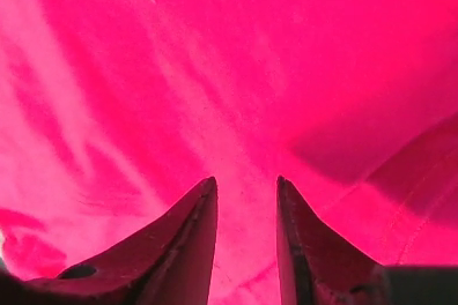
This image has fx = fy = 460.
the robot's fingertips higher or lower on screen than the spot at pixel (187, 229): higher
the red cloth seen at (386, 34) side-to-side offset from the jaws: right by 1.5 inches
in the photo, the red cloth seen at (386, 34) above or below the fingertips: above
